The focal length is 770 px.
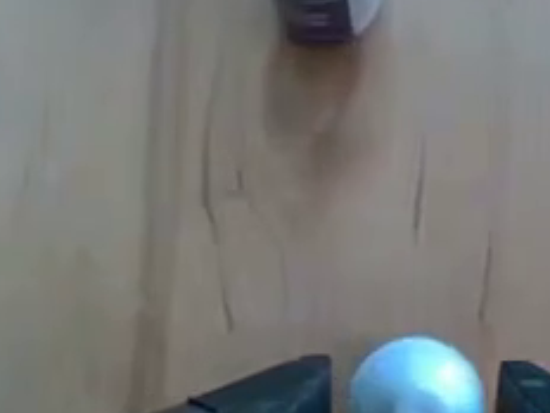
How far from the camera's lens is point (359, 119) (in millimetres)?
138

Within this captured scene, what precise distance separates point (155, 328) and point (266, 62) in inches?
2.02

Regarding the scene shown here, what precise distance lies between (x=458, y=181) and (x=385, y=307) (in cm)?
2.5

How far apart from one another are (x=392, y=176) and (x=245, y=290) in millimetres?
32

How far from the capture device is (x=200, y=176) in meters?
0.14

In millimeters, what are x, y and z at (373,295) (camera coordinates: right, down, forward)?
(17, 15, 132)

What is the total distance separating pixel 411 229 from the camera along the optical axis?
13.3 centimetres

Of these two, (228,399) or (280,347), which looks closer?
(228,399)

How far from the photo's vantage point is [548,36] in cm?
13.6

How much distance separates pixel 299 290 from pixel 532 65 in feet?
0.19

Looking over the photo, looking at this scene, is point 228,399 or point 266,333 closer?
point 228,399

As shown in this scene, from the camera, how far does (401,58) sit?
0.14 meters

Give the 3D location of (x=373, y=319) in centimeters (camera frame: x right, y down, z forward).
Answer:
(1.7, 1.9, 13.1)

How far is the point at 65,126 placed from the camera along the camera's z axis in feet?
0.48

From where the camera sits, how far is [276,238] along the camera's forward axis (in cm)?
13.6

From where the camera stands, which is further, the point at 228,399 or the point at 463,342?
the point at 463,342

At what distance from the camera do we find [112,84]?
146mm

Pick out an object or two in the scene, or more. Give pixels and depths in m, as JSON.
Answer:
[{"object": "upright food-coloring bottle", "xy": [413, 407], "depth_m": 0.105}]
